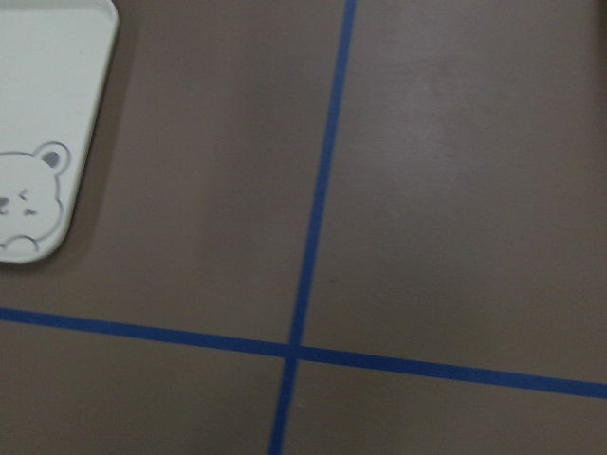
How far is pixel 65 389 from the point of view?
1.096ft

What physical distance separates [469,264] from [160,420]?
264 millimetres

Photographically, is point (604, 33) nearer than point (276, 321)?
No

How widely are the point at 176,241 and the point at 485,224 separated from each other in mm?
251

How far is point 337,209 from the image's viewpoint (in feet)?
1.182

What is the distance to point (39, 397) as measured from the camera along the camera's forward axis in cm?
33.4

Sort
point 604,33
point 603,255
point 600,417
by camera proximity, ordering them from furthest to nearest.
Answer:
1. point 604,33
2. point 603,255
3. point 600,417

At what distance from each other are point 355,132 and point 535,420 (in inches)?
10.27

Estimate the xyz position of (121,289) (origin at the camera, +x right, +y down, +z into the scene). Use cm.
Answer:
(-14.6, 5.1, 35.1)

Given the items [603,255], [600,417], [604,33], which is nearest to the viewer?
[600,417]

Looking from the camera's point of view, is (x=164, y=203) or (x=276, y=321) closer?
(x=276, y=321)

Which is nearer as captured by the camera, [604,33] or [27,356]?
[27,356]

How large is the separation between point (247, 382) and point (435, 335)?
0.147 meters

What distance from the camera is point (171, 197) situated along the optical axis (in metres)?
0.369

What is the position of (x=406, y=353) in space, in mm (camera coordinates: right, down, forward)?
(77, 96, 330)

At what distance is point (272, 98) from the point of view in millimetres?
390

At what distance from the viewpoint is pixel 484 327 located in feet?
1.089

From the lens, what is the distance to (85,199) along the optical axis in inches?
14.66

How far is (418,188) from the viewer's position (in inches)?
14.25

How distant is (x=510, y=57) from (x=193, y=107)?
0.941ft

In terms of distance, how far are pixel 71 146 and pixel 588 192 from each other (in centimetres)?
43.7

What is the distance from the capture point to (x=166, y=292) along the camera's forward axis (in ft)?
1.146

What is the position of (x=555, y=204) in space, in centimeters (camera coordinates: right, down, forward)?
(20.4, -1.8, 35.4)
